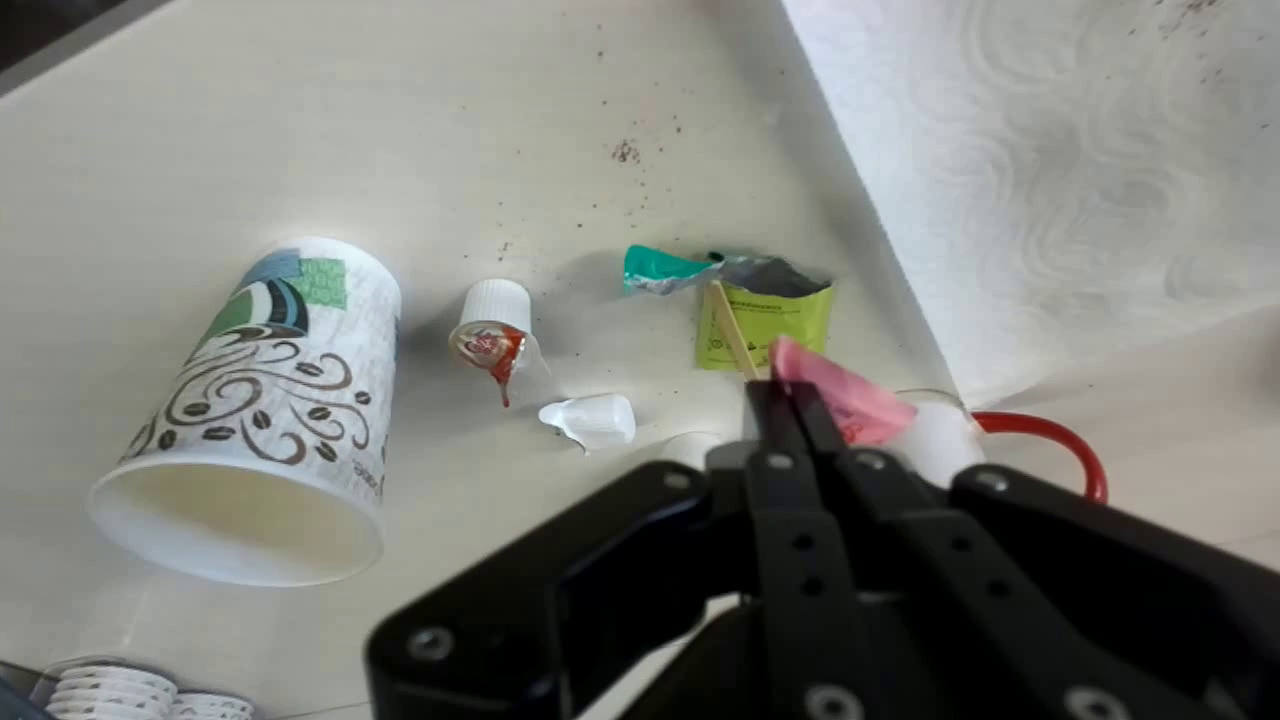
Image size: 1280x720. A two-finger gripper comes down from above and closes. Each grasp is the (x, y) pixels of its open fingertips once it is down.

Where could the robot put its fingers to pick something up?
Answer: [[517, 413], [662, 405]]

